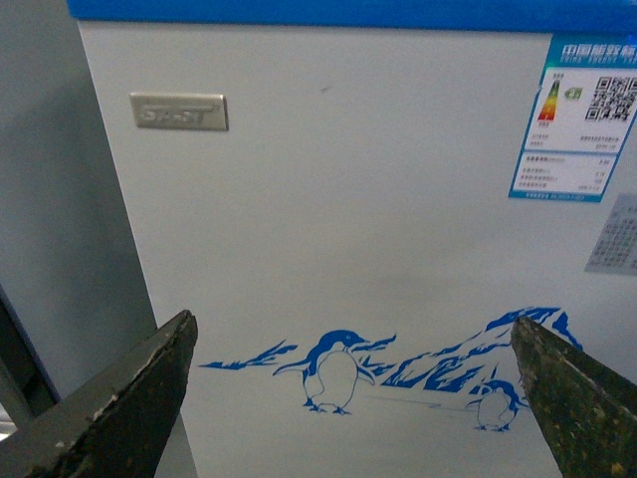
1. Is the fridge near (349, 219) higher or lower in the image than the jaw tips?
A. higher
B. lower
A
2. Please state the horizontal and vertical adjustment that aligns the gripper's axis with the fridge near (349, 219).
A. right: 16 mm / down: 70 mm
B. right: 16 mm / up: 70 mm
A
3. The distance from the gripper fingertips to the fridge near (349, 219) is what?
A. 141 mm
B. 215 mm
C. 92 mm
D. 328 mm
B
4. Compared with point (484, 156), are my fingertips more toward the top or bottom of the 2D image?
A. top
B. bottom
B
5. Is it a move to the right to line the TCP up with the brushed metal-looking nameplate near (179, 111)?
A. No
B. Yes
A
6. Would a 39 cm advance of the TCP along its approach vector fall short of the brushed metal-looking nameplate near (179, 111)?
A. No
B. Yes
A
